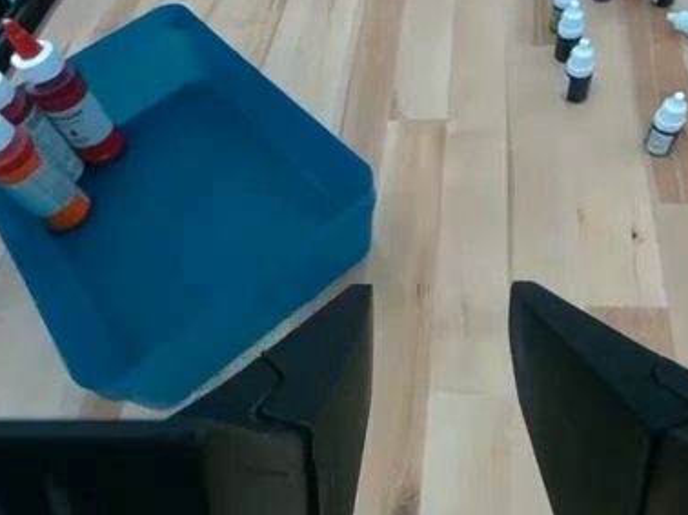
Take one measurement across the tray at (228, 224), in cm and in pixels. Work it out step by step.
Real size ~ 18.5 cm
Edge pixels: (32, 297), (296, 105)
Size in pixels = sqrt((296 - 32)**2 + (297 - 105)**2) = 326 px
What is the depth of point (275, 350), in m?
0.08
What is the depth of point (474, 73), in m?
0.46
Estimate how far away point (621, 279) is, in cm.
34.9
